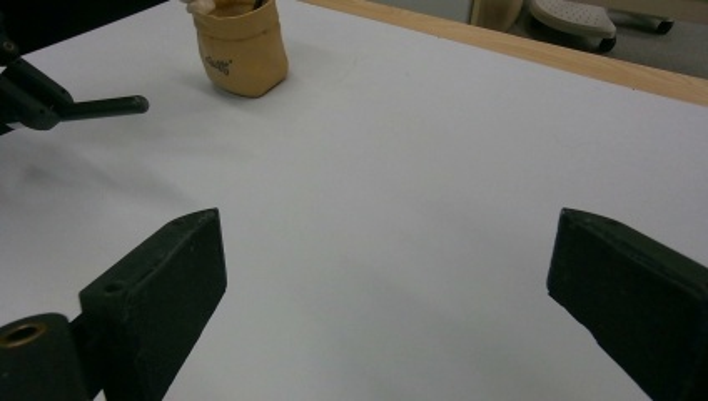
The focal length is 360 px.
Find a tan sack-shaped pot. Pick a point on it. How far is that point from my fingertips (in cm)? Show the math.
Where the fingertips would meet: at (381, 221), depth: about 11.2 cm
Tan sack-shaped pot: at (242, 50), depth: about 31.9 cm
Forward = object depth - fingertip depth = 31.9 - 11.2 = 20.7 cm
Right of the fingertips: about -10.6 cm
Down from the fingertips: about -13.8 cm
Straight-line distance = sqrt(forward^2 + right^2 + down^2) = sqrt(20.7^2 + (-10.6)^2 + (-13.8)^2) = 27.0 cm
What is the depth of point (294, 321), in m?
0.199
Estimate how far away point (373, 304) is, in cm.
20.4
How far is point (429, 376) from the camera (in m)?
0.177
